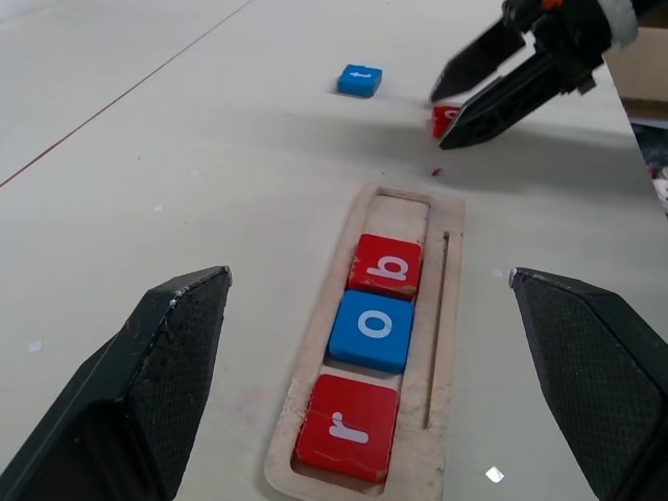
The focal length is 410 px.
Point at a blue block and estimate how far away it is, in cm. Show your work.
Pixel: (372, 324)
Edge pixels: (334, 322), (410, 339)
Apparent size = sqrt((410 - 334)^2 + (339 - 322)^2) = 78 px
Actual size ≈ 3.2 cm
Depth = focal length * actual size / apparent size = 410 * 3.2 / 78 = 16.8 cm
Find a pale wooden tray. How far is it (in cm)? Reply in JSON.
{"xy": [425, 219], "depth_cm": 22.8}
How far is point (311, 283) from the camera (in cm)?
19.9
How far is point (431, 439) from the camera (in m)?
0.145
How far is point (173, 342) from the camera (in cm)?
7.1
